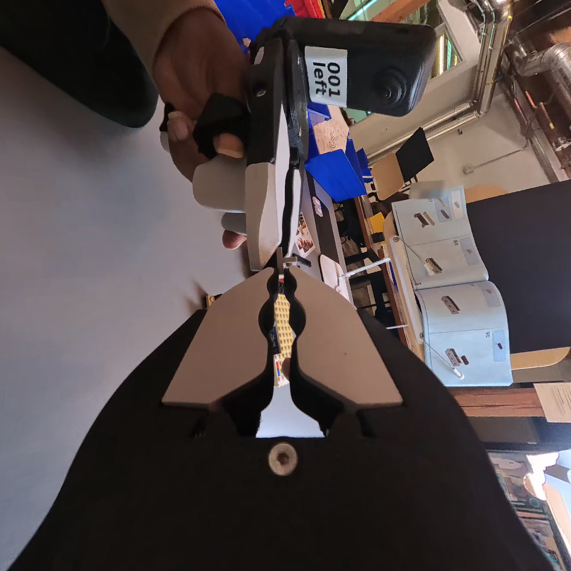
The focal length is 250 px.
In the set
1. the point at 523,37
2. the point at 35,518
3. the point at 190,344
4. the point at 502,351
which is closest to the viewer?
the point at 190,344

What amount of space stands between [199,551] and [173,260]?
20.8 centimetres

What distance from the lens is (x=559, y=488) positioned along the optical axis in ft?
1.654

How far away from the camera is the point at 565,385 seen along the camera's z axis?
191.0 cm

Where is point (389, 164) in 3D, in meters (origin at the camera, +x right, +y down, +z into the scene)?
(0.850, -0.999, 2.041)

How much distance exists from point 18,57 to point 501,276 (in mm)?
644

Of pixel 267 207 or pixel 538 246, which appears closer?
pixel 267 207

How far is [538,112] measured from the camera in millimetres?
3338

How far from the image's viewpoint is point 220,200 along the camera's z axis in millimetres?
143

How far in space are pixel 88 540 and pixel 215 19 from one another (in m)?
0.245

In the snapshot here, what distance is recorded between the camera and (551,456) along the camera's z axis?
434 mm

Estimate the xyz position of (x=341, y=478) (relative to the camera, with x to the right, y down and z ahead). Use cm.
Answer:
(1.0, 3.7, 4.7)

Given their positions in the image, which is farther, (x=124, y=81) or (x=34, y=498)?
(x=124, y=81)

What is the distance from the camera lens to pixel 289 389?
12.55 inches

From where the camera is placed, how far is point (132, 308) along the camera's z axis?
6.88 inches

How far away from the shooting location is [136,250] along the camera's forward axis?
0.620 ft

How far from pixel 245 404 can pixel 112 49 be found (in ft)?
0.925

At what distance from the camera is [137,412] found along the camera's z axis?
61 millimetres

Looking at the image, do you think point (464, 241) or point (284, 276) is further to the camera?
point (464, 241)

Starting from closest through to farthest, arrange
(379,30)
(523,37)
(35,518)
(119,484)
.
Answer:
(119,484), (35,518), (379,30), (523,37)

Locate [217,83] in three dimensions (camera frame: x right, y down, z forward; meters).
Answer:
(-0.044, -0.129, 0.157)

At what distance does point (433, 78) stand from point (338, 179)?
5054mm

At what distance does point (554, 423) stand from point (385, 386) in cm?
414.7
